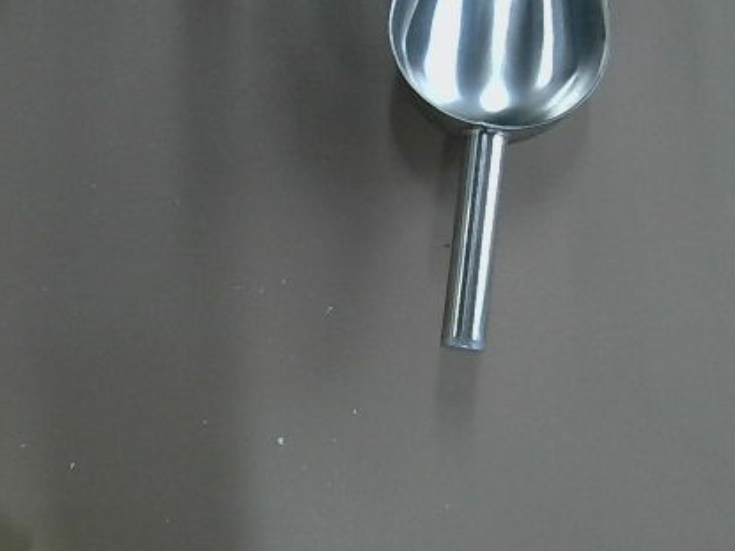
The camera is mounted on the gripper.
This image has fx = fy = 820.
Q1. At which pixel can you see the metal scoop, and how far away, in centimeters?
A1. (491, 15), 38 centimeters

Q2. Looking at this photo, what's the depth of the spot at (634, 415) in centimeters? Round it.
A2. I'd estimate 39 centimeters.

